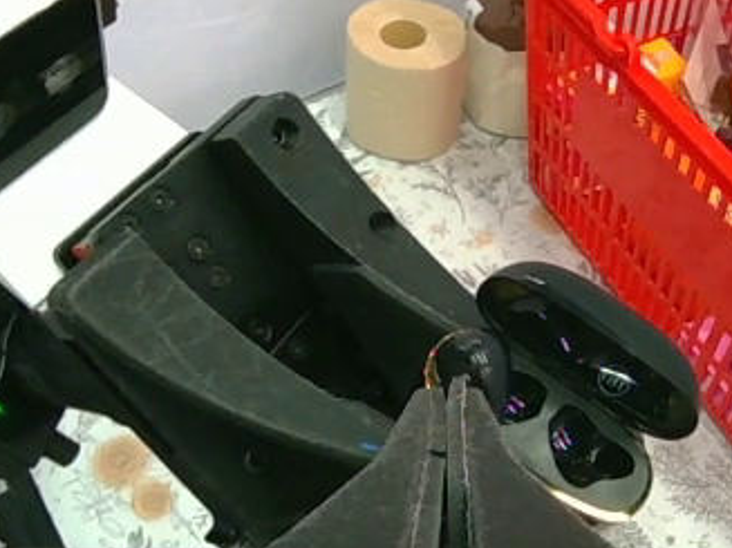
From this photo, how wide is the lid at (x=554, y=316)? (in mm)
Answer:
Roughly 21 mm
What's the z-distance of the lid at (x=554, y=316) from the camera? (in mm)
Answer:
Roughly 182 mm
I'd like the real length of the lid at (x=554, y=316), please. (in mm)
Answer:
Roughly 51 mm
